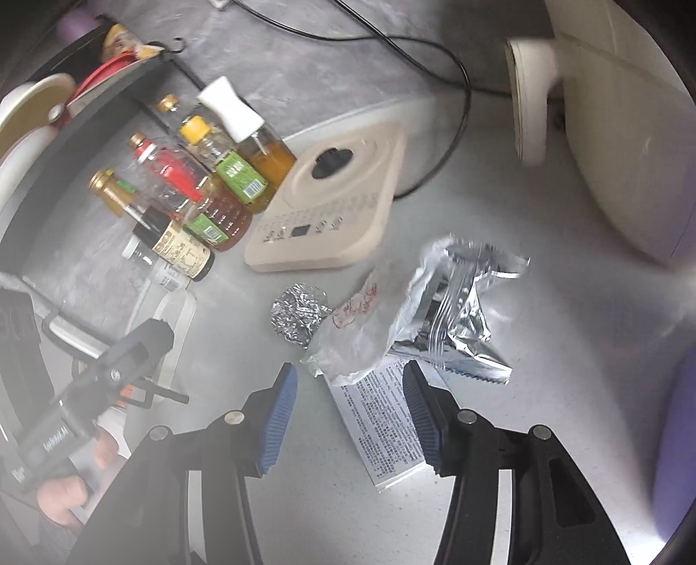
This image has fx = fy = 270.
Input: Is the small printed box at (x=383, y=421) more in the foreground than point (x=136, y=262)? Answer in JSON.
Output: {"answer": true}
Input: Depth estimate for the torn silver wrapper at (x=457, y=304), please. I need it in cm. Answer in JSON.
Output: {"answer_cm": 12.5}
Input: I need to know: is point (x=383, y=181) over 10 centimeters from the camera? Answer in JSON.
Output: {"answer": true}
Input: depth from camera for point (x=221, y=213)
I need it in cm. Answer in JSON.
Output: {"answer_cm": 34.3}
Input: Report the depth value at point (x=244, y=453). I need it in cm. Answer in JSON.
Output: {"answer_cm": 6.4}
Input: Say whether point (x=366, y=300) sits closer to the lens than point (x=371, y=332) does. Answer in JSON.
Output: {"answer": false}
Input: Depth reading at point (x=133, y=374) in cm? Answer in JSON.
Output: {"answer_cm": 9.4}
